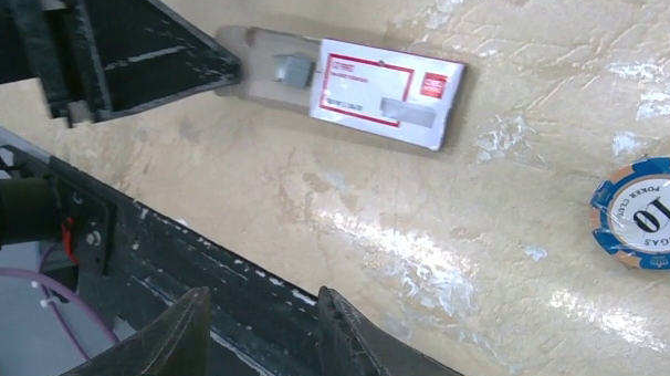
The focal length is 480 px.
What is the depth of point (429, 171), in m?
0.236
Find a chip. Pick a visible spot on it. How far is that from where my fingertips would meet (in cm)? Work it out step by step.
Where the fingertips would meet: at (259, 325), depth ≈ 14.8 cm
Chip: at (658, 227), depth ≈ 16.7 cm
Forward = object depth − fingertip depth = 16.7 − 14.8 = 1.9 cm
Right of the fingertips ≈ 14.0 cm
Down from the fingertips ≈ -3.1 cm
Distance = √(forward² + right² + down²) = √(1.9² + 14.0² + (-3.1)²) = 14.5 cm
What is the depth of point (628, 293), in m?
0.189
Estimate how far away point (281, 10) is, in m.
0.280
